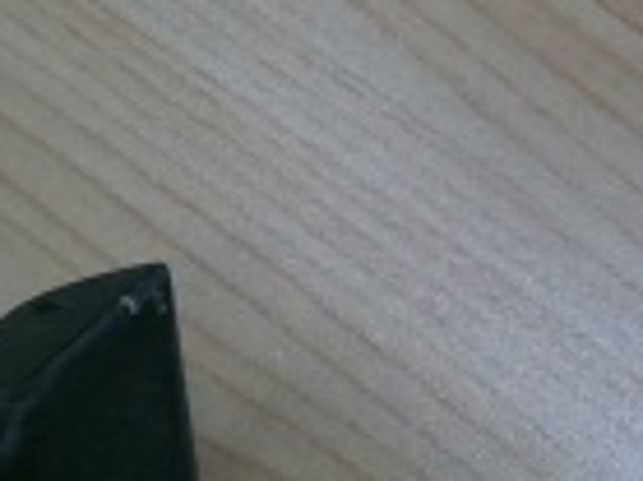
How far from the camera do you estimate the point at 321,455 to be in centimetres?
10.2

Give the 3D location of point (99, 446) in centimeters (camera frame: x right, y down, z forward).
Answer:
(-1.5, 1.4, 7.6)

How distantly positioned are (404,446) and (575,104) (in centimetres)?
4.4

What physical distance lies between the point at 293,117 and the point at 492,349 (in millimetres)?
37

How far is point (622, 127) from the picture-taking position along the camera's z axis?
0.111 meters

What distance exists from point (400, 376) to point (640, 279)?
27mm

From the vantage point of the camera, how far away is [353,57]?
123 mm

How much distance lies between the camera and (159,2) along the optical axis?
0.134 metres

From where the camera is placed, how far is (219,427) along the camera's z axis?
10.6 centimetres

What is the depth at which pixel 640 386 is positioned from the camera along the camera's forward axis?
0.097 meters

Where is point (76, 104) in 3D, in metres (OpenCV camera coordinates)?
(-0.027, -0.016, 0.129)

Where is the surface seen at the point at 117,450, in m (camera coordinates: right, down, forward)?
(-0.014, 0.015, 0.079)

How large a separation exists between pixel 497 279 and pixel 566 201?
0.012 m

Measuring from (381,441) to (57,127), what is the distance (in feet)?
0.182

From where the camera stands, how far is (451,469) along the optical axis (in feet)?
0.323

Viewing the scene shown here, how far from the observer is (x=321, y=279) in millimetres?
111

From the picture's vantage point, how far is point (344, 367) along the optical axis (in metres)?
0.106
